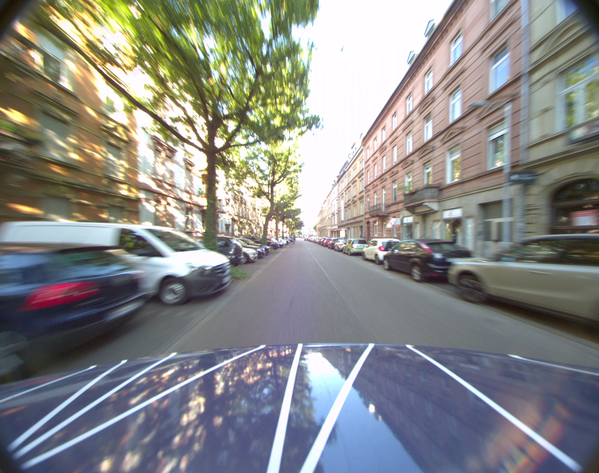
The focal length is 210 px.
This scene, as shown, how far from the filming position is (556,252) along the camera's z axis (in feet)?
11.7

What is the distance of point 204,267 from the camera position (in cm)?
502

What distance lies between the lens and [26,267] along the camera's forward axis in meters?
2.35

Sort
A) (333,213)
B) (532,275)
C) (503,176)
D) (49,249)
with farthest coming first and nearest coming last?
(333,213), (503,176), (49,249), (532,275)

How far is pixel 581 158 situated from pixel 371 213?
18.0m

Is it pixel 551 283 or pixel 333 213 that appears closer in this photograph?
pixel 551 283

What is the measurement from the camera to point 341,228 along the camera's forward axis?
43.6 meters

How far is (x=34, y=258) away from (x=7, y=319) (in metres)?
0.88

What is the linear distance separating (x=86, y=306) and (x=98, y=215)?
11.6 m

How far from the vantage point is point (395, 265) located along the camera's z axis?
8.69m

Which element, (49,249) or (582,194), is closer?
(49,249)

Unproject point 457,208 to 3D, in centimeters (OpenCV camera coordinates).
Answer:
(936, -179, 1254)

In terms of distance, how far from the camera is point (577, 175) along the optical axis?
716cm

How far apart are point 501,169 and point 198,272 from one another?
1326 cm

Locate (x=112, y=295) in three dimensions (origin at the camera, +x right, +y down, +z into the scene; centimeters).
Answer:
(-261, 79, 293)

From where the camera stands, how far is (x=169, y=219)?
55.4 feet

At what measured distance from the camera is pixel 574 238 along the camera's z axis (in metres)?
8.53

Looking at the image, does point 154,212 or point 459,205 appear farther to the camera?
point 154,212

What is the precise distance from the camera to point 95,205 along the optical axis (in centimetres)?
1075

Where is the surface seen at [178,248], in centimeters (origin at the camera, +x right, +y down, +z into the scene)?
(-308, 24, 530)

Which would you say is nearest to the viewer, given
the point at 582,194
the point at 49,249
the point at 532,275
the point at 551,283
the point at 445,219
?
the point at 551,283

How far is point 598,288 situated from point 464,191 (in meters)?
11.2

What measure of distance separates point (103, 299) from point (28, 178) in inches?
384
